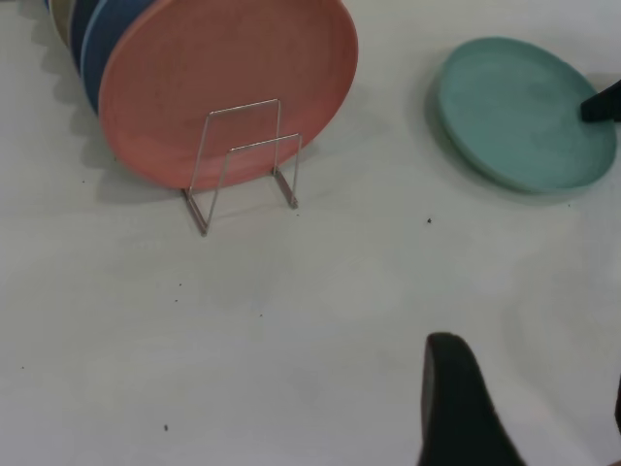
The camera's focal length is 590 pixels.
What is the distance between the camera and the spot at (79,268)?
457 mm from the camera.
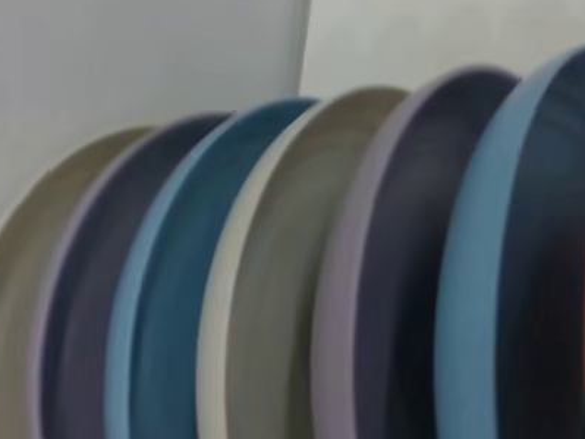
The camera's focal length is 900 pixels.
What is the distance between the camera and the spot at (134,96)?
512 mm from the camera.
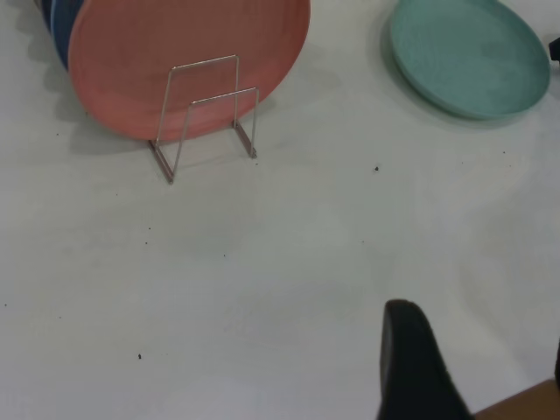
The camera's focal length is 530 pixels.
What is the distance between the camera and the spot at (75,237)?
444 mm from the camera.
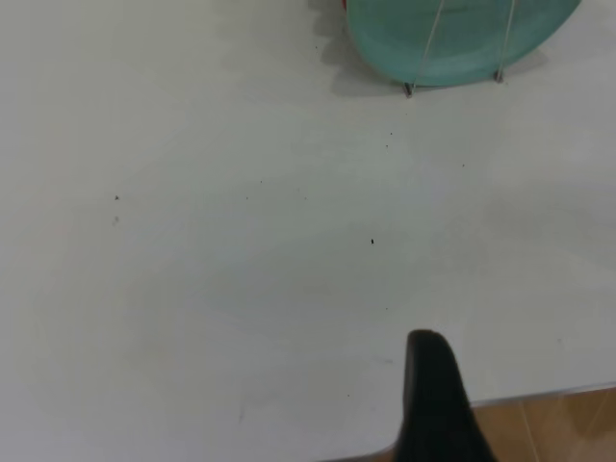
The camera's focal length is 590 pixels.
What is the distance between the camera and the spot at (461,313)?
442 mm from the camera.
